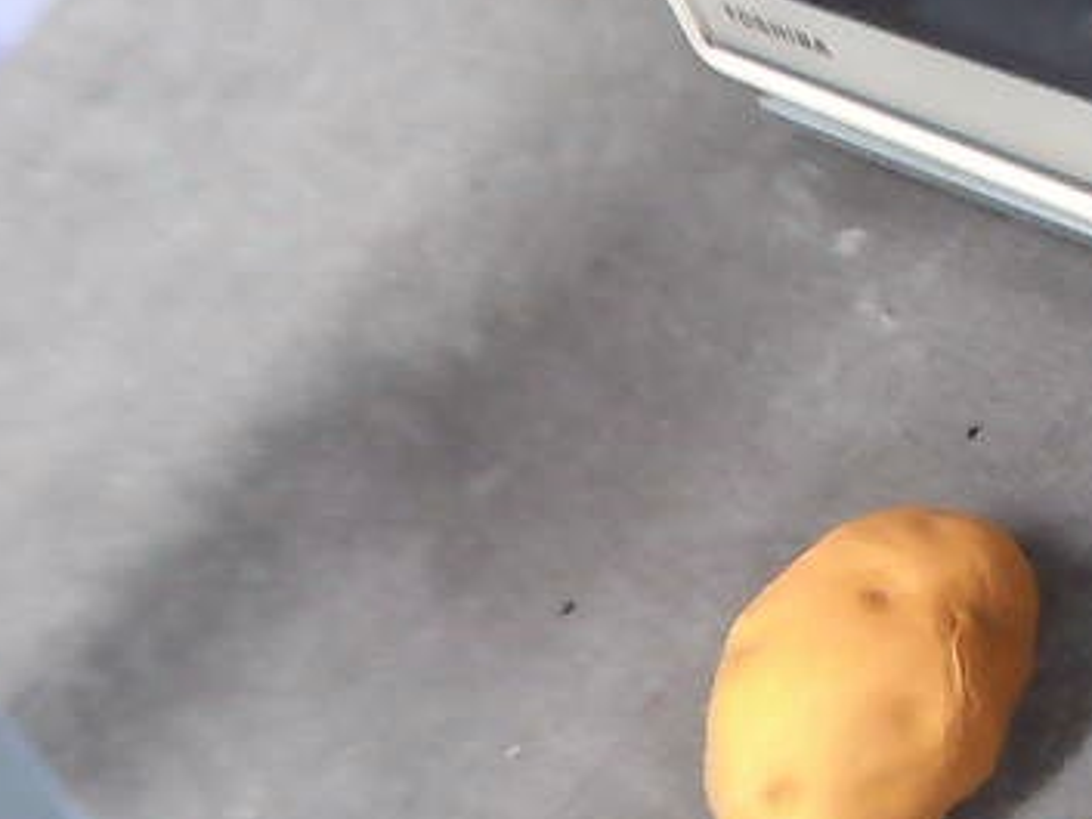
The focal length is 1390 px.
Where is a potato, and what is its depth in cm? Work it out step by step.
Pixel: (870, 678)
Edges: (729, 641), (999, 747)
Apparent size = sqrt((999 - 729)^2 + (747 - 641)^2) = 290 px
Real size ≈ 6.4 cm
Distance = focal length * real size / apparent size = 1390 * 6.4 / 290 = 30.7 cm
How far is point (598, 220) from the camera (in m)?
0.469
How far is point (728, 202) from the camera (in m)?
0.447
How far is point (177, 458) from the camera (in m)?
0.517
